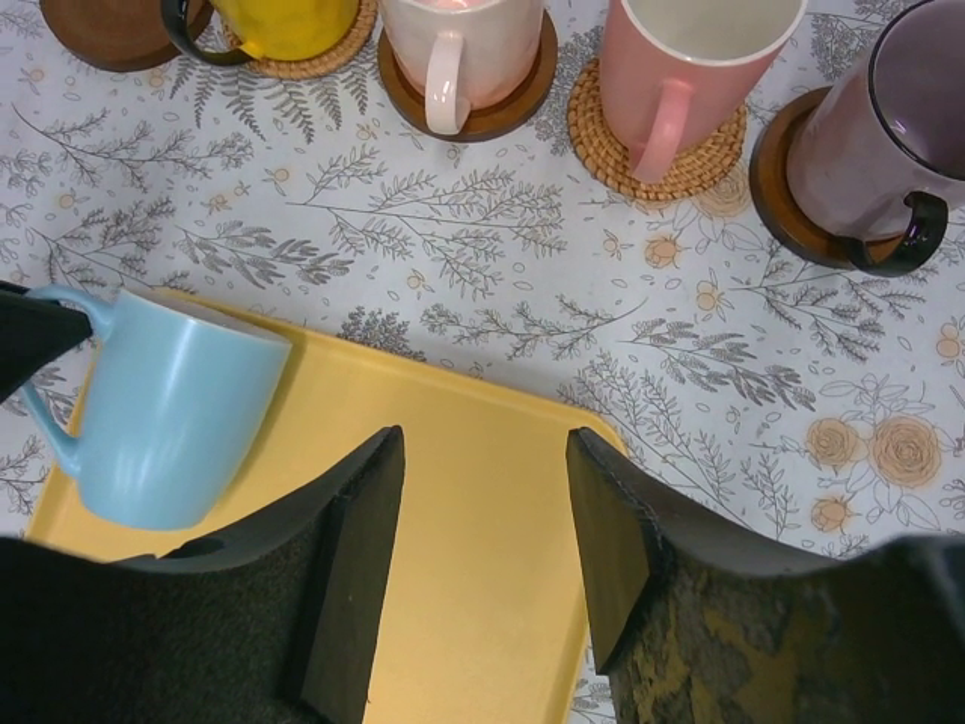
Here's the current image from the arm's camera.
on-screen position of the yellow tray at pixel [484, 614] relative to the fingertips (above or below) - below
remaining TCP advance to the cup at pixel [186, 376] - 3.2 in
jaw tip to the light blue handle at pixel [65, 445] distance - 9.1 in
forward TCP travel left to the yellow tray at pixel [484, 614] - 0.8 in
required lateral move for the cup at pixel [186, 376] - left
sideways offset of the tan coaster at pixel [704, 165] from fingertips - right: 5.0 in
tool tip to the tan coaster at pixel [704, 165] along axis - 9.1 in
